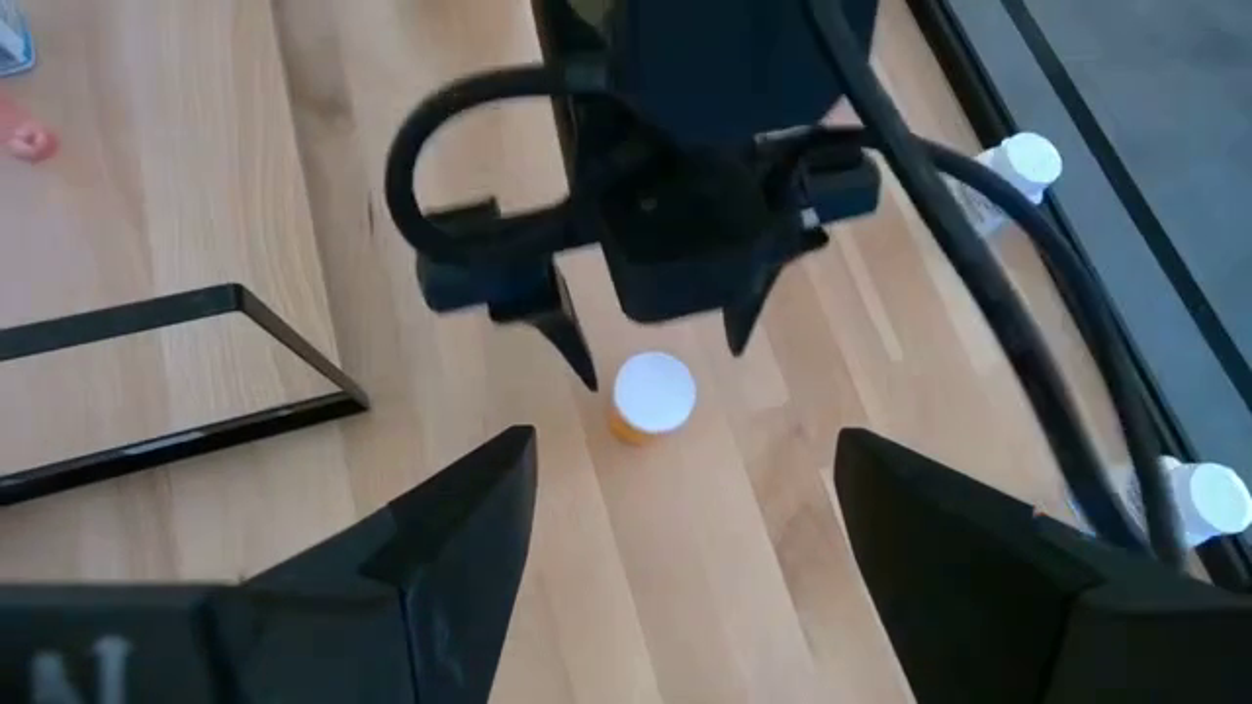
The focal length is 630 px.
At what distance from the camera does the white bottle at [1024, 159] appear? Around 42.5 centimetres.
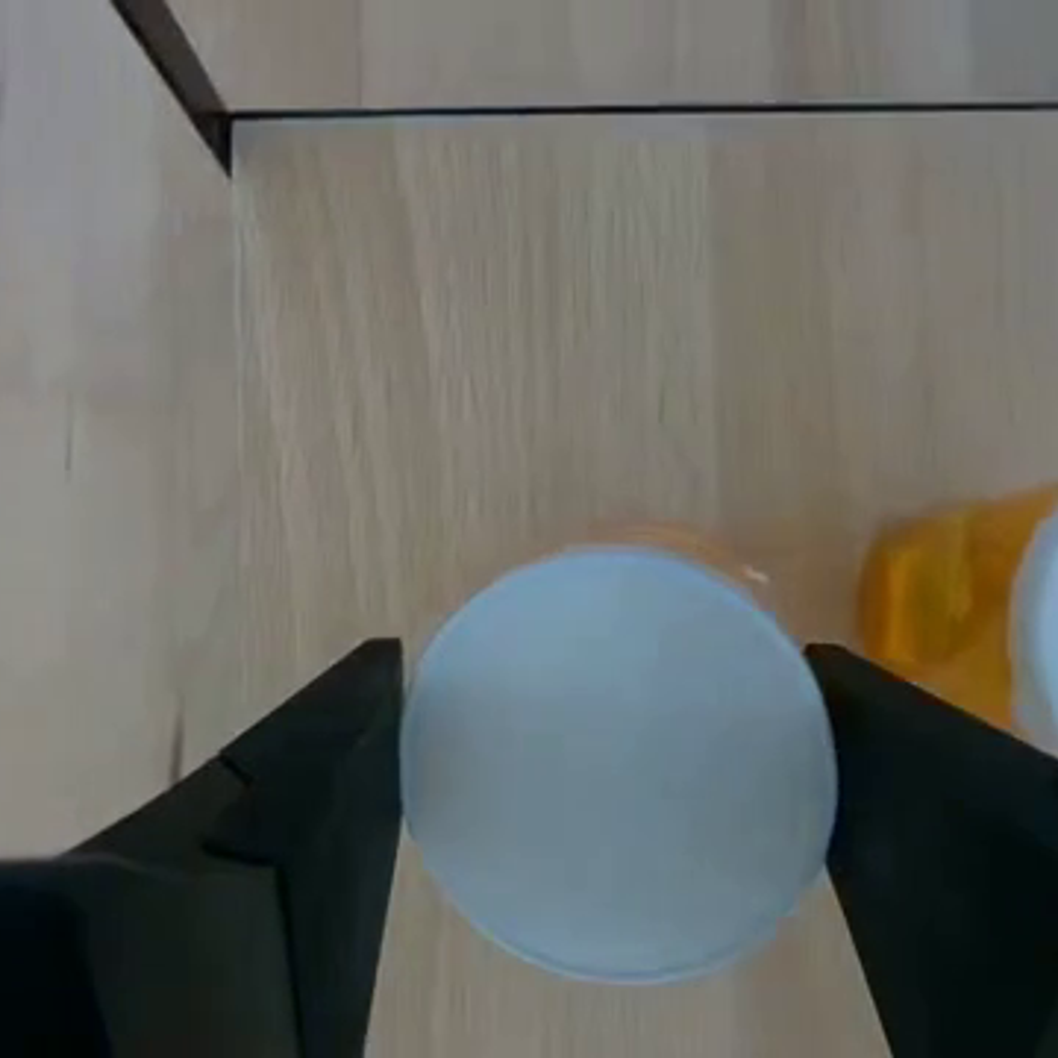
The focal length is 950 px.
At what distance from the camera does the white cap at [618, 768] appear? Around 9.3 centimetres.
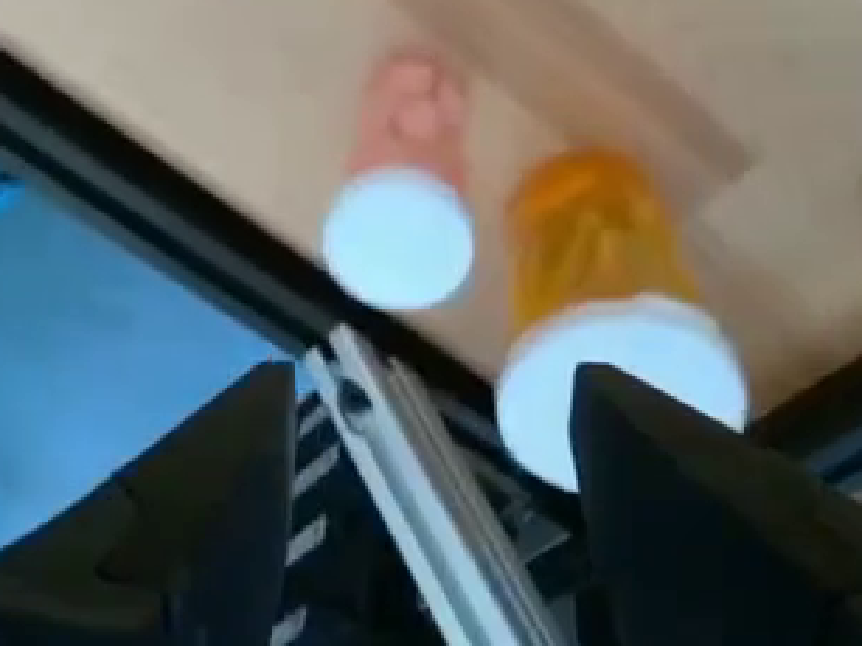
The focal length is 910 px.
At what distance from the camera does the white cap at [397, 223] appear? Around 15.6 centimetres.
